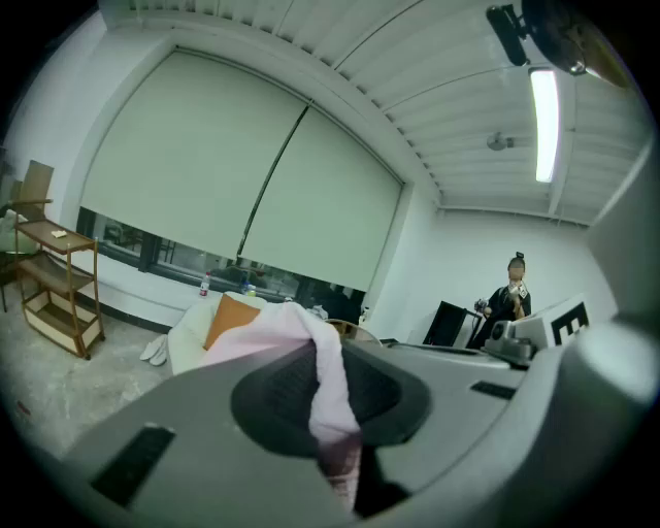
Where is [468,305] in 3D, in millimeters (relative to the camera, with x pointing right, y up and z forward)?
(2207, -668, 1928)

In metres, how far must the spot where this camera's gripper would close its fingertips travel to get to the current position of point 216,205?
1.416

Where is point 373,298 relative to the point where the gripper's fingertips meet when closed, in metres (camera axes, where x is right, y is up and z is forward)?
(0.623, -0.439, 2.002)

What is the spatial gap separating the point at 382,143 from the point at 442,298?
2492 millimetres

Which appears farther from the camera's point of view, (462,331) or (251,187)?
(462,331)

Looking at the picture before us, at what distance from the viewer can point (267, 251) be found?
4.478 feet

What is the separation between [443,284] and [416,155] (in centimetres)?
207.6

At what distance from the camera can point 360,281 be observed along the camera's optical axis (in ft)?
6.807

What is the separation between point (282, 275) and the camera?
1825mm

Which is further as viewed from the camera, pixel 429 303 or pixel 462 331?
pixel 429 303

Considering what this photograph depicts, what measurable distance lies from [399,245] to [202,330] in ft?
7.569

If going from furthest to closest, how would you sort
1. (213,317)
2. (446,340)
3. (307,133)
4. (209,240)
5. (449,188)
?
(449,188)
(446,340)
(307,133)
(209,240)
(213,317)

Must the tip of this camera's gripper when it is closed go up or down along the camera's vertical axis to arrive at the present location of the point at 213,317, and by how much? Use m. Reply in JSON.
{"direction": "down", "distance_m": 0.307}

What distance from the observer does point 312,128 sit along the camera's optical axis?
1.299 metres

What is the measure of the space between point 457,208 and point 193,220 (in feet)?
11.962

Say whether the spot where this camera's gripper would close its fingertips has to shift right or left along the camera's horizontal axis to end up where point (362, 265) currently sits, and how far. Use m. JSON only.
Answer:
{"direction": "right", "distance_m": 0.438}

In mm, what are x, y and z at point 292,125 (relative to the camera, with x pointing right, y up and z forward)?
(-351, 1335, 1187)

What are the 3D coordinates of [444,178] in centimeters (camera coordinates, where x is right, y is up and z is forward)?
(187.5, 137.2, 199.0)

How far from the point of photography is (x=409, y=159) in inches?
68.38

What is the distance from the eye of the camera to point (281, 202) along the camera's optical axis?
133.4 cm

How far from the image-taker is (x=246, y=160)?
1.087m

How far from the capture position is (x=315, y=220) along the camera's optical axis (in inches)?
60.93

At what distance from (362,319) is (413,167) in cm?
222.7

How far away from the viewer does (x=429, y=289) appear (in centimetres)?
240.6

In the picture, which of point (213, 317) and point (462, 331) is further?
point (462, 331)

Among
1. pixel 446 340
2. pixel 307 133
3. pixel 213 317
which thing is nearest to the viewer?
pixel 213 317

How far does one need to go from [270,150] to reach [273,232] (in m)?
0.759
